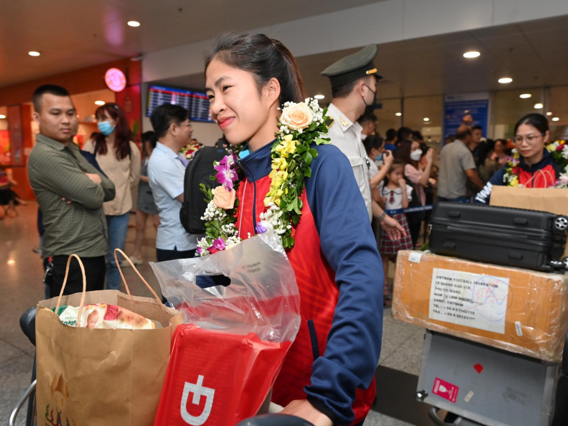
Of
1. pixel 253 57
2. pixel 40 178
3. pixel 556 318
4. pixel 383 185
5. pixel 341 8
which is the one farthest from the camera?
pixel 341 8

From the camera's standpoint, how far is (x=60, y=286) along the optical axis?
2.30 meters

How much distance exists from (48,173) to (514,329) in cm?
231

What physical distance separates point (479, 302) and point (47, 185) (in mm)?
2182

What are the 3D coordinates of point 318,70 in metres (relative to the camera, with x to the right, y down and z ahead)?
(0.63, -2.62, 8.09)

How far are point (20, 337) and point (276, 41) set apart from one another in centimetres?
332

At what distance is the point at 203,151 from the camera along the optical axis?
2452 mm

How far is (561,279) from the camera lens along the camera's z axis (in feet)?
5.84

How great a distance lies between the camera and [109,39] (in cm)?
816

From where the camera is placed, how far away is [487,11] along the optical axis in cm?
528

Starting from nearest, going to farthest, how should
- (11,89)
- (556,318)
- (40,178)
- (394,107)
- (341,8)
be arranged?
(556,318), (40,178), (341,8), (394,107), (11,89)

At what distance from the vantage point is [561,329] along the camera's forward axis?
70.4 inches

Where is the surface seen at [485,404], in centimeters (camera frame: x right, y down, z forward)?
(99, 94, 213)

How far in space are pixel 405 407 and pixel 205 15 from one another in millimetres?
6215

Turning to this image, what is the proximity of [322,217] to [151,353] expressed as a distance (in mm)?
456

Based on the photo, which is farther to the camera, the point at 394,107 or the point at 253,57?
the point at 394,107

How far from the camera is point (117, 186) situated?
167 inches

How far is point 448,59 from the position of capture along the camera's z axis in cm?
705

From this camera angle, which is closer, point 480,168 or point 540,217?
point 540,217

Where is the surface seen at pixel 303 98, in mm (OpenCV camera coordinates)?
(57, -335, 1280)

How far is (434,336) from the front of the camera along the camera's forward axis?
231 centimetres

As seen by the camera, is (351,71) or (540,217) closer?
(540,217)

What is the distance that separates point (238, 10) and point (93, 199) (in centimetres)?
512
